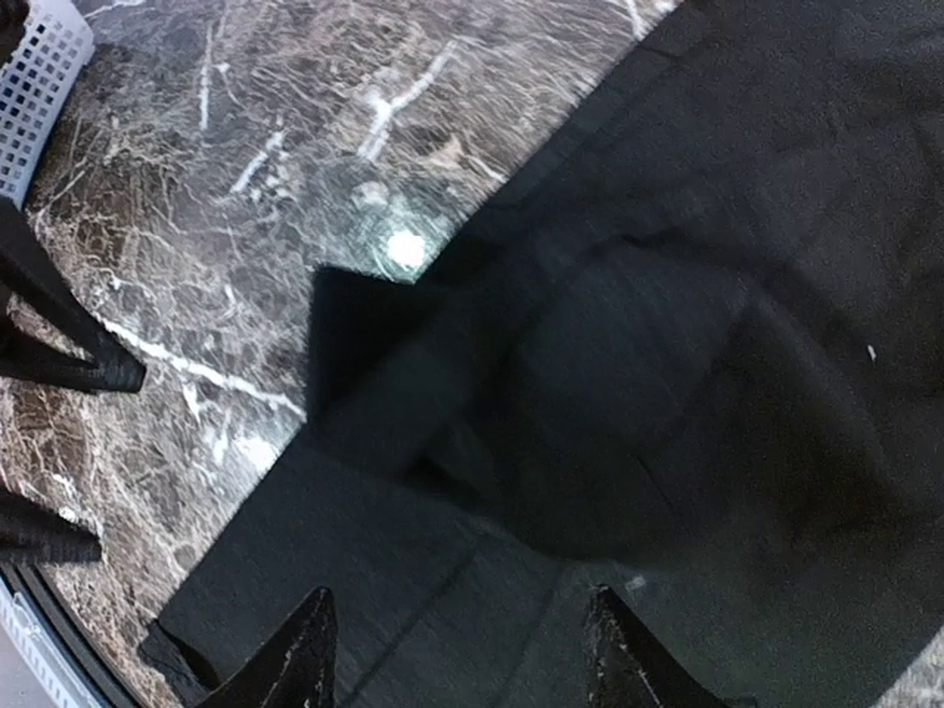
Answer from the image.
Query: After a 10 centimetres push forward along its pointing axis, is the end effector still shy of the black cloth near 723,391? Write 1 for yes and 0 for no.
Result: 0
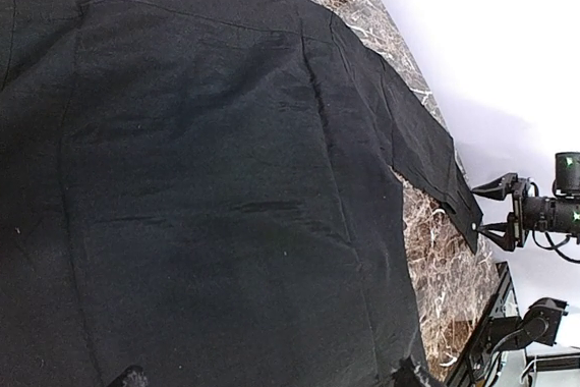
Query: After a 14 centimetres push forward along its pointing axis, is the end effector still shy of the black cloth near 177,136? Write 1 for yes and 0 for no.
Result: 1
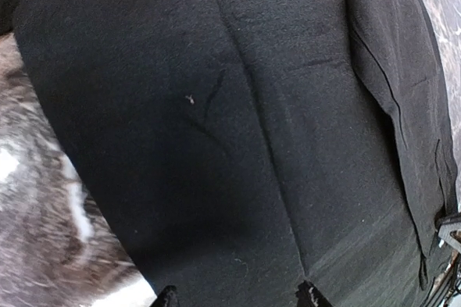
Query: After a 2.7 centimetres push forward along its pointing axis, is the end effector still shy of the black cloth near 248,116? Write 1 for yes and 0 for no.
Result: 1
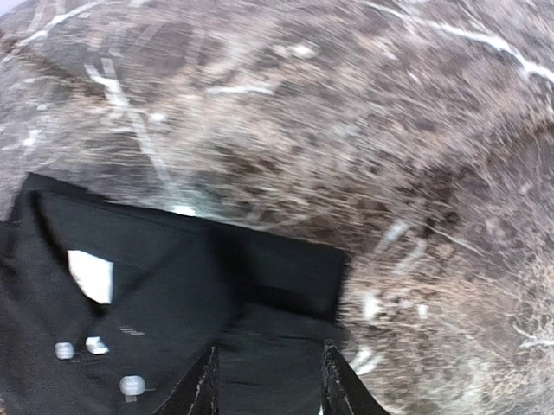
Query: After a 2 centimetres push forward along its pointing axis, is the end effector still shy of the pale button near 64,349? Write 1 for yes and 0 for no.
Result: 1
